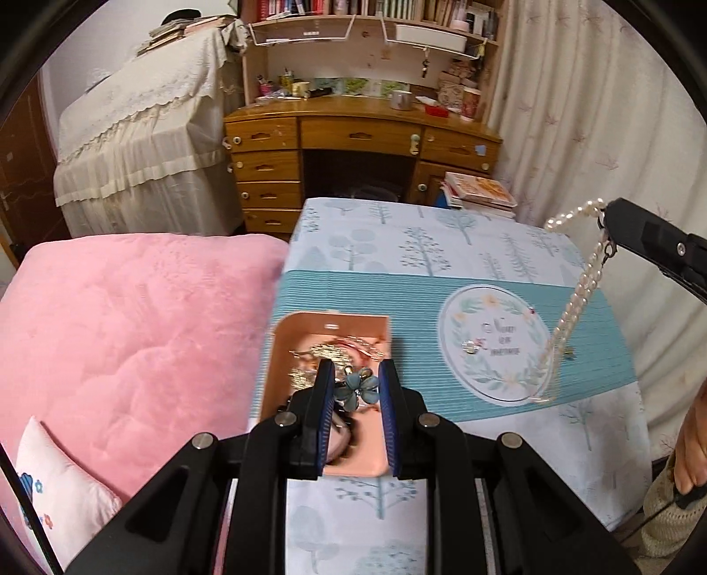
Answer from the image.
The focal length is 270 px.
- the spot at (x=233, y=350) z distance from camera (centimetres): 48
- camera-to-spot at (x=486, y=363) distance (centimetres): 33
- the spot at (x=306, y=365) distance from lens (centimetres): 31
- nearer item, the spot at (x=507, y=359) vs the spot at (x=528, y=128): spot at (x=507, y=359)
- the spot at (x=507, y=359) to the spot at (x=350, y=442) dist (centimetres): 24
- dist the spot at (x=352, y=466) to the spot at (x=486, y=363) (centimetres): 22
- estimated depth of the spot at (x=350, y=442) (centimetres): 27
